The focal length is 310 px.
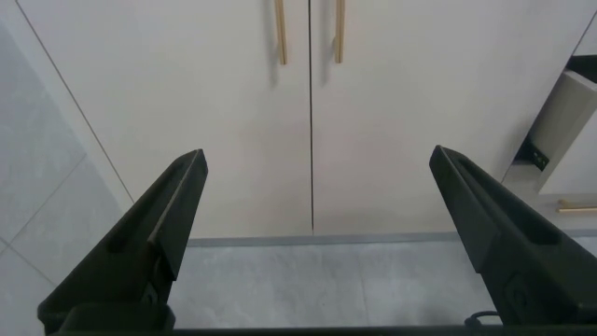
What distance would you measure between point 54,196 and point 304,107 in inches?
16.10

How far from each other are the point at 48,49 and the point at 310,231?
1.791 feet

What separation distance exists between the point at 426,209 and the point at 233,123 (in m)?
0.430

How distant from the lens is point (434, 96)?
46.4cm

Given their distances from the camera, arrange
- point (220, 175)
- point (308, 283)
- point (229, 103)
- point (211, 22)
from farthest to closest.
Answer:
point (308, 283) > point (220, 175) > point (229, 103) > point (211, 22)

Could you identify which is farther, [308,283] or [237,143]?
[308,283]

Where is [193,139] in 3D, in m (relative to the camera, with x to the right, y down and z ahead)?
(-0.171, -0.055, 0.513)

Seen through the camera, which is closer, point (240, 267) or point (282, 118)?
point (282, 118)

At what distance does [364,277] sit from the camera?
0.722 meters

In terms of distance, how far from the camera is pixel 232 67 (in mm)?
432

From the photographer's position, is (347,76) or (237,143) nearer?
(347,76)

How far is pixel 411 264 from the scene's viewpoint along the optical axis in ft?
2.433

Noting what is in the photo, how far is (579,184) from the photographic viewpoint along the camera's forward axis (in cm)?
48.2

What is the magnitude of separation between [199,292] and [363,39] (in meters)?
0.634

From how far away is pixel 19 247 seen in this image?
41.2 centimetres

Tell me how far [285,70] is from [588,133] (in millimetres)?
434

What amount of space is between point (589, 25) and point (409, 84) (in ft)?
0.765

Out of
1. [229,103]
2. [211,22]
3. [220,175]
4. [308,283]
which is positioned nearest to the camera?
[211,22]

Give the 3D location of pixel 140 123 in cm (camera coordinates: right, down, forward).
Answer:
(-25.0, -7.9, 49.1)

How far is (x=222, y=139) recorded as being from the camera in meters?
0.514

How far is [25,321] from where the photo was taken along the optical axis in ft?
1.382

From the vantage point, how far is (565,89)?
44.7 centimetres

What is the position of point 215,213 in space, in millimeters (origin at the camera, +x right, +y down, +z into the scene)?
(-165, 86, 636)
